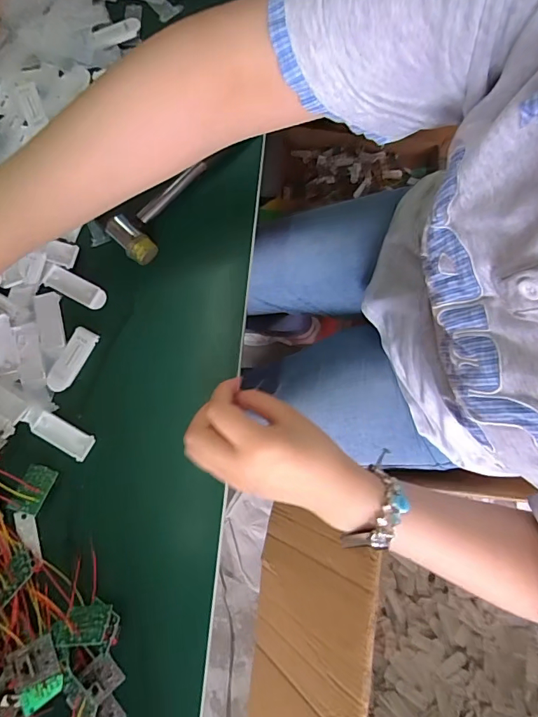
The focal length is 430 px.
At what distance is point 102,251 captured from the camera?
38.7 cm

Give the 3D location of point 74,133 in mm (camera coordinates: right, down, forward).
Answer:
(-116, -136, 246)

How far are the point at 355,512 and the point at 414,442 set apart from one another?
0.28 metres

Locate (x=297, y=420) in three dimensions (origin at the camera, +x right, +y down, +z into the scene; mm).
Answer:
(21, 45, 319)

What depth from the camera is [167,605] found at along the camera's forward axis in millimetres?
359

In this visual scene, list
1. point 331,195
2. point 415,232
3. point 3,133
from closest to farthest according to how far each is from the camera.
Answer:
1. point 3,133
2. point 415,232
3. point 331,195

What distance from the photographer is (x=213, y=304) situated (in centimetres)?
38.7

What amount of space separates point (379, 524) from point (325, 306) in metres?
0.38

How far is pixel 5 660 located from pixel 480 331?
41.2 centimetres

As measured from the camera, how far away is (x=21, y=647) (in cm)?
32.7

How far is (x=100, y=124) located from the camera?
0.25m

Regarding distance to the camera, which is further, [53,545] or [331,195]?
[331,195]

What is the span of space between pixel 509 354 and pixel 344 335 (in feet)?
1.21

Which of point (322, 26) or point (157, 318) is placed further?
point (157, 318)

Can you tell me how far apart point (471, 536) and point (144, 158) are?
14.31 inches

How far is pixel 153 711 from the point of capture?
33.9cm

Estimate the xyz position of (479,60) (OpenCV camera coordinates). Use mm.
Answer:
(110, -156, 217)

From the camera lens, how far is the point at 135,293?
385 mm

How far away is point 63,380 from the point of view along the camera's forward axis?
1.207 ft

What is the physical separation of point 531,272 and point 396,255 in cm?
31.8

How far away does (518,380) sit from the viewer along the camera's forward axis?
10.44 inches

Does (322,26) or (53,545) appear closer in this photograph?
(322,26)

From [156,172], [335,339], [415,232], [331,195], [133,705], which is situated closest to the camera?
[156,172]
